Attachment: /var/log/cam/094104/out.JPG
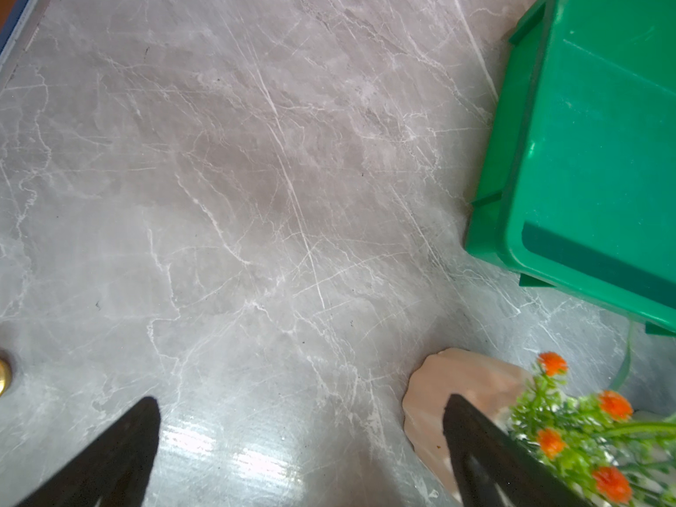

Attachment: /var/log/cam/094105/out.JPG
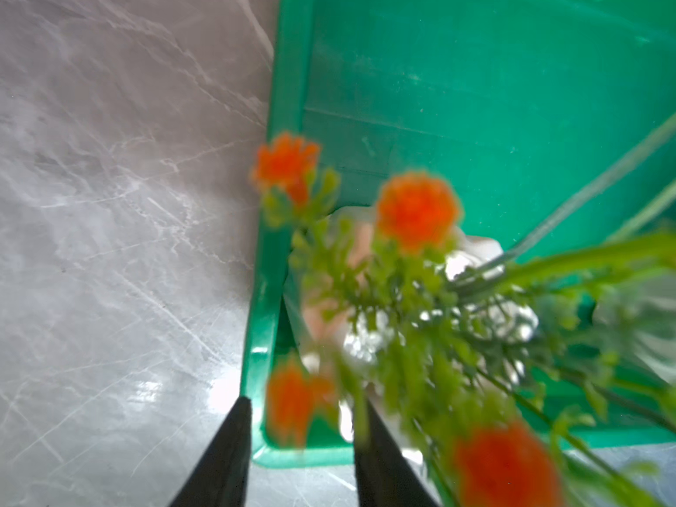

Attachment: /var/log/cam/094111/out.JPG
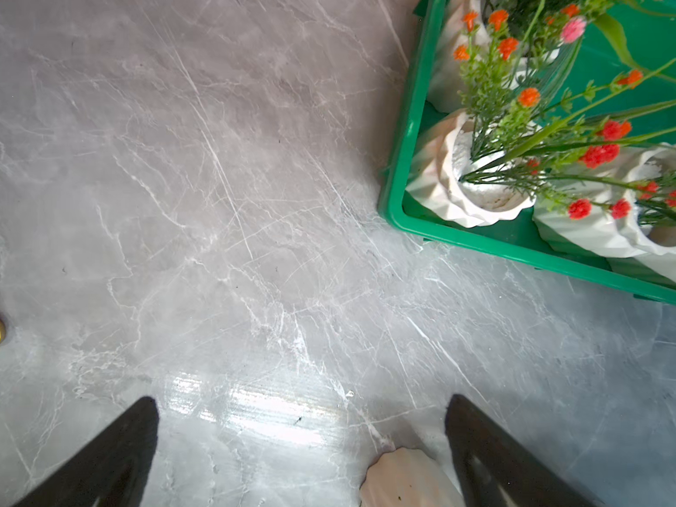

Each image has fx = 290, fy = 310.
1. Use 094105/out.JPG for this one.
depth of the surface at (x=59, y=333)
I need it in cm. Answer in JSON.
{"result_cm": 14}
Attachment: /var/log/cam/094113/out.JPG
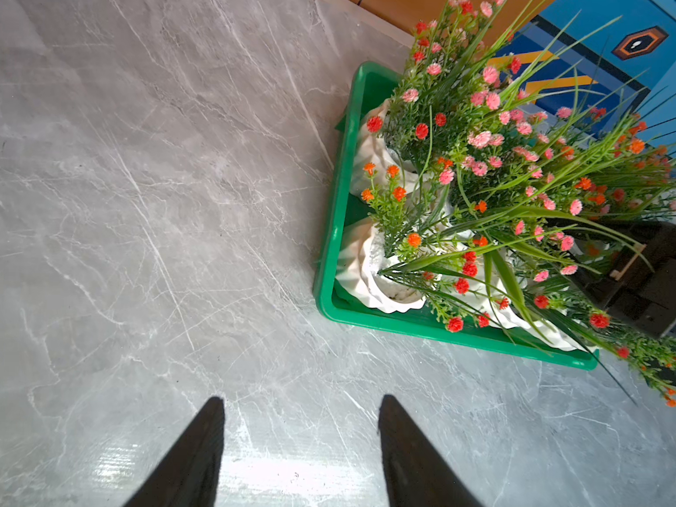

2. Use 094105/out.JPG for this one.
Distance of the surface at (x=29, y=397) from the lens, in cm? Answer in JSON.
{"result_cm": 14}
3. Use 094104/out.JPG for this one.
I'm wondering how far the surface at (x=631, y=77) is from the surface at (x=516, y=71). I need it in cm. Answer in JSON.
{"result_cm": 14}
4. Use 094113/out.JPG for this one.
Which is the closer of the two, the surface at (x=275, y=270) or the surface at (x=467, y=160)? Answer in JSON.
{"result": "surface at (x=467, y=160)"}
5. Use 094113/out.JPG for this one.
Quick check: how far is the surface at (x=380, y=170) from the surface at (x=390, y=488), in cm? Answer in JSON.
{"result_cm": 23}
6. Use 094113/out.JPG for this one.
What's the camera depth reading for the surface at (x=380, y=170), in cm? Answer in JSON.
{"result_cm": 28}
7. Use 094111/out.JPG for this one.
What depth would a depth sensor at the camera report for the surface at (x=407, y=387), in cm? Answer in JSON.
{"result_cm": 31}
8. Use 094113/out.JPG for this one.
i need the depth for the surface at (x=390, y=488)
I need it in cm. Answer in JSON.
{"result_cm": 9}
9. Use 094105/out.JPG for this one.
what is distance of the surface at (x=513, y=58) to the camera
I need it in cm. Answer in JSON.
{"result_cm": 19}
